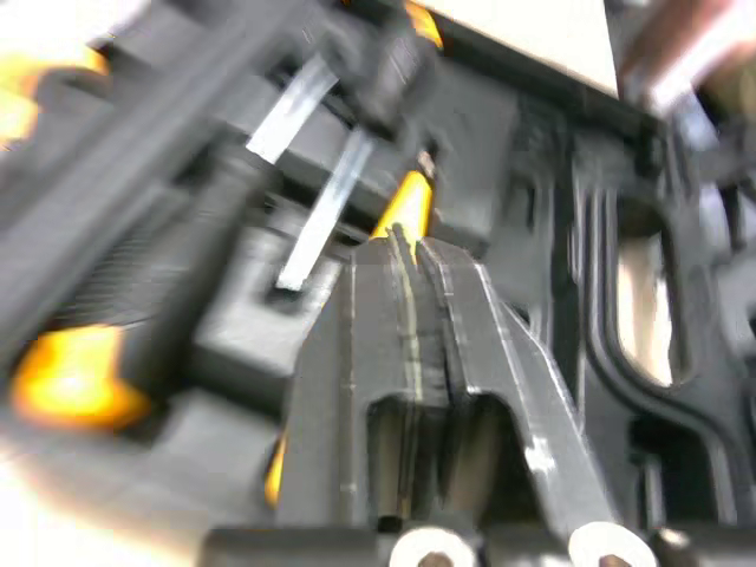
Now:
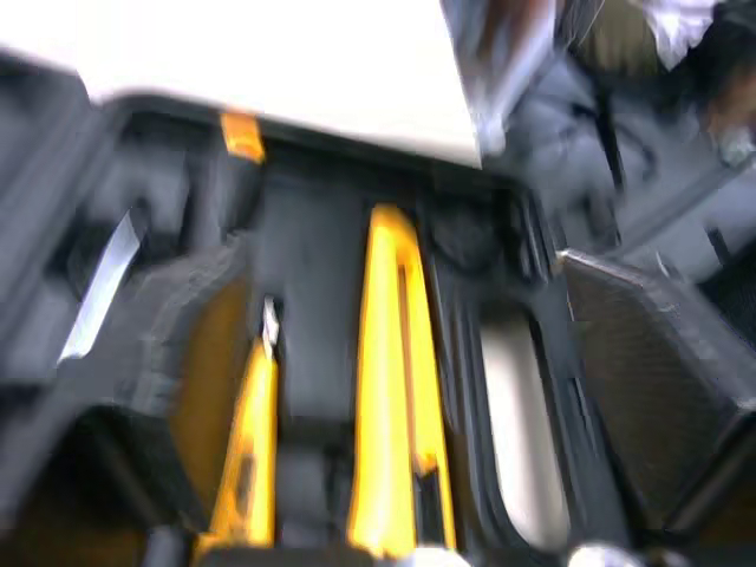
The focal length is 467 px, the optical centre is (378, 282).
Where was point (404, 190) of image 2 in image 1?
[556, 107]
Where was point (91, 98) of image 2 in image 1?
out of view
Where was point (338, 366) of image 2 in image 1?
[484, 204]
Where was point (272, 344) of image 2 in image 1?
[431, 172]
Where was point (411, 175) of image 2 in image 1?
[564, 98]
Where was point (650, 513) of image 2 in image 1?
on the gripper
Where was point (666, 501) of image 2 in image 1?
on the gripper
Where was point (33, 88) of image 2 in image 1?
out of view
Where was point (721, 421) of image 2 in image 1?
on the gripper
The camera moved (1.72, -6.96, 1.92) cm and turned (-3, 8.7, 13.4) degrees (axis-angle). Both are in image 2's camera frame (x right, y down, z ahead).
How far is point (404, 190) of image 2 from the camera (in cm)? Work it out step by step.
Same point in image 1: (556, 107)
Lens distortion: small
Corrected for the turn = (556, 107) rotated by (3, -8.7, -13.4) degrees = (436, 58)
Parallax in y = 58 - 190 = -132 px
Pixels from centre = 58 - 282 = -224 px
Depth = (focal length × move down - pixels from centre × move ahead) / parallax = (467 × (-6.96) - (-224) × 1.92) / (-132) = (-3250.32 - (-430.08)) / (-132) = -2820.24 / (-132) = 21.4 cm
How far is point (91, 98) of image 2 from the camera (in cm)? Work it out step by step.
Same point in image 1: out of view, so can't triangulate
Depth by eye ≈ 19.6 cm
